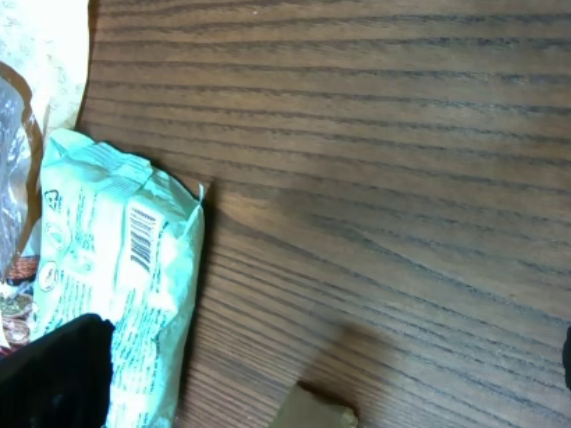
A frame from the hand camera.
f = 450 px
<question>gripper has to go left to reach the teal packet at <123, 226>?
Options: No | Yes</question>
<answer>Yes</answer>
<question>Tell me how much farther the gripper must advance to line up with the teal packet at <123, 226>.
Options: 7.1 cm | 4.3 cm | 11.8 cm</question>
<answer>7.1 cm</answer>
